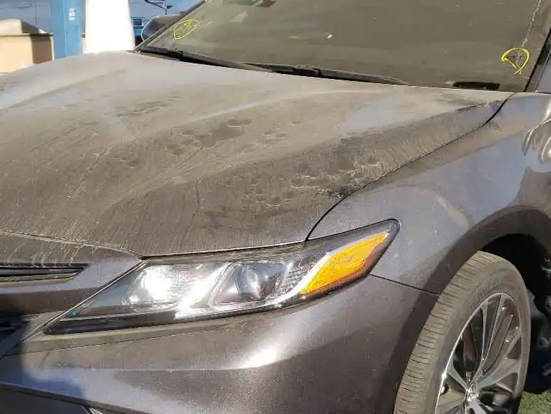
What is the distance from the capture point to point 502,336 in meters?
2.43

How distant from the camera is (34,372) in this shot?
174cm

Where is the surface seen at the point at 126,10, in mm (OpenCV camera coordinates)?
(-1112, -1458, 6727)

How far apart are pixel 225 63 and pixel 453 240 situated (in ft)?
4.32

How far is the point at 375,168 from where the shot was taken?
204 cm

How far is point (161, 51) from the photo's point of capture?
3.42m

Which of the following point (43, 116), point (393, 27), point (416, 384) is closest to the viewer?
point (416, 384)

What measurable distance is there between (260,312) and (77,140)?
826 mm

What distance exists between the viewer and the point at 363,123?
228 centimetres

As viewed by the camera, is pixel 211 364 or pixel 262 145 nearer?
pixel 211 364

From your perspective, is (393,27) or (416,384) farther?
(393,27)

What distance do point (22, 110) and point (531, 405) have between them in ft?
6.62

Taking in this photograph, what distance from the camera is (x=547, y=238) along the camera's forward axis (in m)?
2.43

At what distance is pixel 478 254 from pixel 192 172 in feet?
2.57

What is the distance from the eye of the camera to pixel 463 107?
7.87 ft

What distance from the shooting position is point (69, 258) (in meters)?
1.82

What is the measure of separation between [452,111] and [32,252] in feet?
3.83

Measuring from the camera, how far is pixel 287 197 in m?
1.92

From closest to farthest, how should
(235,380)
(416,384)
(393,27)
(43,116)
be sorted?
(235,380), (416,384), (43,116), (393,27)

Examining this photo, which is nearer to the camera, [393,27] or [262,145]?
[262,145]

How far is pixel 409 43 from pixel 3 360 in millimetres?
1726

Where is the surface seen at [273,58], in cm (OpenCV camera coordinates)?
(0, -50, 304)

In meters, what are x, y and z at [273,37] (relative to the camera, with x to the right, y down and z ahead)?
(-0.01, -0.60, 3.19)
